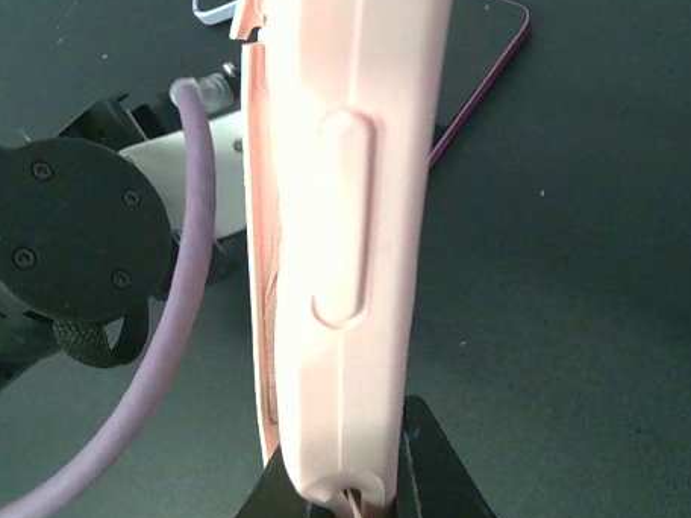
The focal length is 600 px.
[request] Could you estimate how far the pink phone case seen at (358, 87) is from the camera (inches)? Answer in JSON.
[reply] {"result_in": 2.0}
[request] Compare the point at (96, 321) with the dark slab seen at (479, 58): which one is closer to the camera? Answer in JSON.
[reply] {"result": "point at (96, 321)"}
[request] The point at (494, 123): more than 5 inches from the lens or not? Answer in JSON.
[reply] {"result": true}
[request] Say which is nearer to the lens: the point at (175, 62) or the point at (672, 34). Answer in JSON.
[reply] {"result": "point at (672, 34)"}
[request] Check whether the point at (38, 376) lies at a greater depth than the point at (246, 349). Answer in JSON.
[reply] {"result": true}
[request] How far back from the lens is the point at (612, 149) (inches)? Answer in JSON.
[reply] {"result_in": 11.1}
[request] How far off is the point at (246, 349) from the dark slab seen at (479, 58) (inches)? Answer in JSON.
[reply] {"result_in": 8.1}
